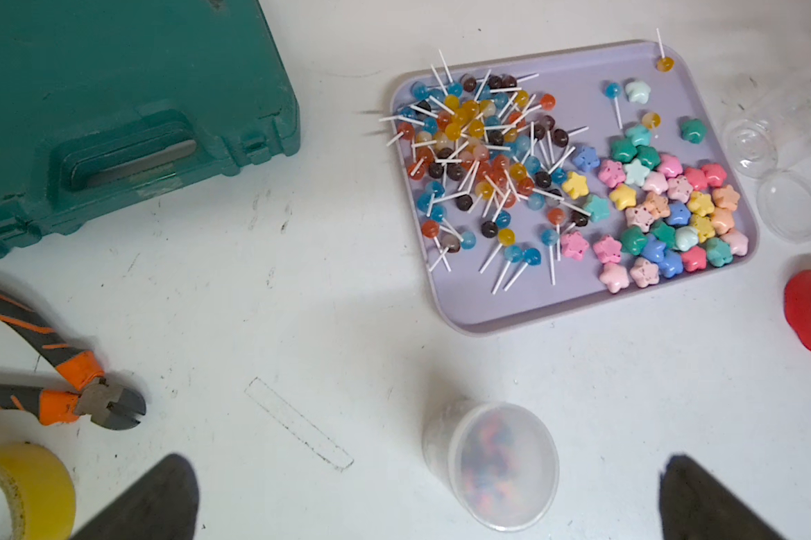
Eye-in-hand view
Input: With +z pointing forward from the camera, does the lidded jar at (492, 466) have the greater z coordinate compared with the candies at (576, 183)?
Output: No
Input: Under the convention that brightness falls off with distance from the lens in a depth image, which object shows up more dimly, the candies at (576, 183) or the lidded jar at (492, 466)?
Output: The candies
